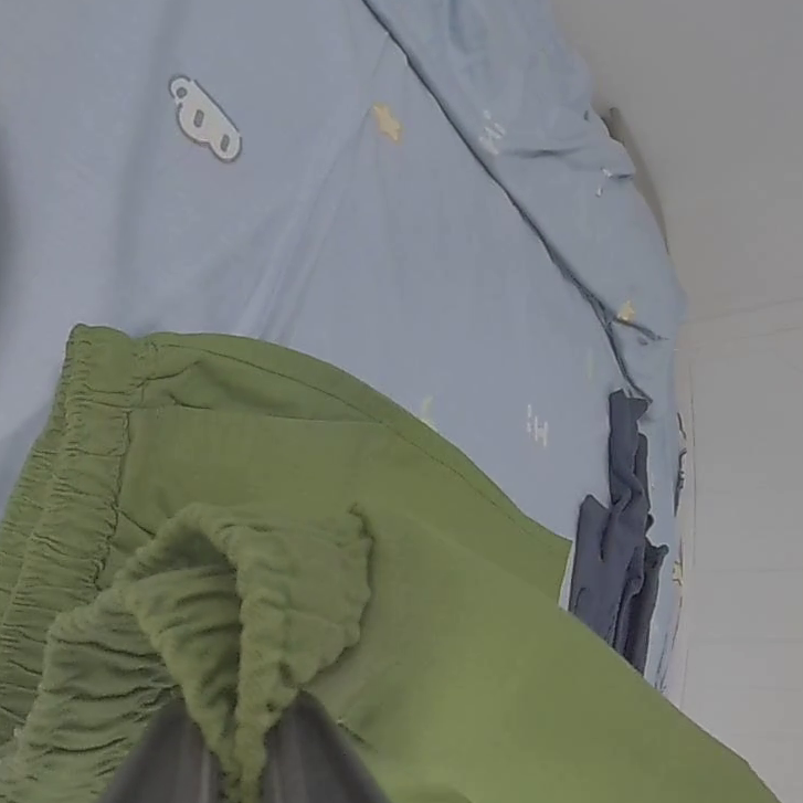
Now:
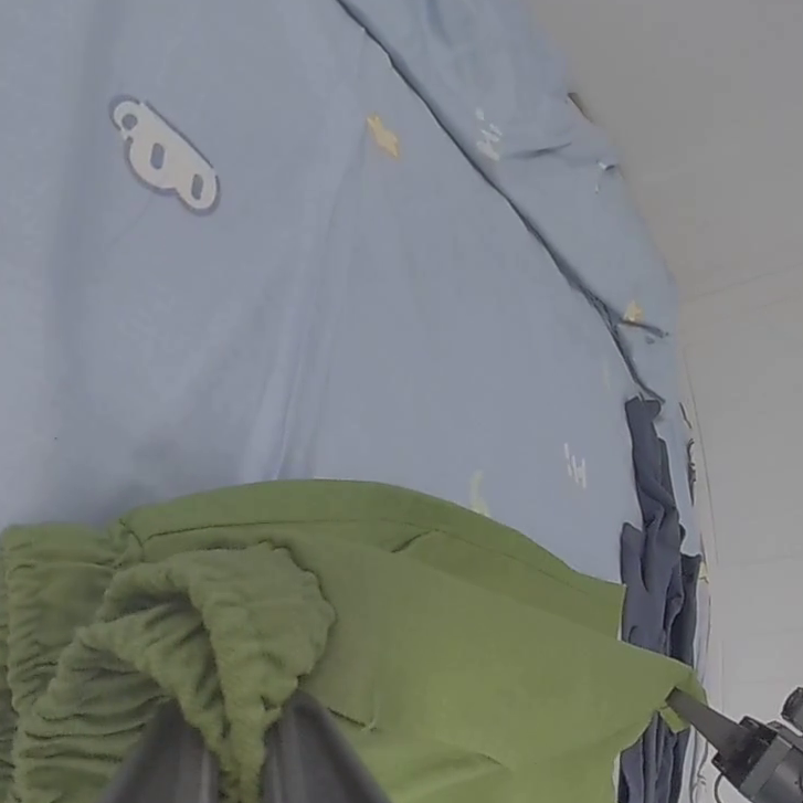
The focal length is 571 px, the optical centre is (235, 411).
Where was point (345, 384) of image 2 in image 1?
[320, 300]
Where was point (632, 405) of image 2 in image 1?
[616, 398]
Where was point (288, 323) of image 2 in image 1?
[281, 247]
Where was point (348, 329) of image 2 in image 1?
[329, 262]
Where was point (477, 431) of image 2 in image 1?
[436, 366]
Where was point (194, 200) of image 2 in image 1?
[222, 152]
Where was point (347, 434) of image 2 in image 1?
[316, 334]
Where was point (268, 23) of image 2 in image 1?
[300, 25]
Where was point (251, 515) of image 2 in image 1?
[231, 356]
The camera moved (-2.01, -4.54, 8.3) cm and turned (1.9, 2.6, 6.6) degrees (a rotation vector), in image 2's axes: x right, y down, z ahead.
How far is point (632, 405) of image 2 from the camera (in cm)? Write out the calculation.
Match in image 1: (616, 398)
Lens distortion: too large to triangulate
Estimated depth ≈ 64.7 cm
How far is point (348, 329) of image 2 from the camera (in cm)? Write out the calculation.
Match in image 1: (329, 262)
Lens distortion: small
Corrected for the turn = (329, 262) rotated by (-1.9, -2.6, -6.6) degrees = (286, 275)
Disparity in x = 286 - 348 = -62 px
Pixels from centre = 286 - 235 = 51 px
Depth = (focal length × move right - pixels from centre × move ahead) / disparity = (571 × (-2.01) - 51 × 8.3) / (-62) = (-1147.71 - 423.3) / (-62) = -1571.01 / (-62) = 25.3 cm
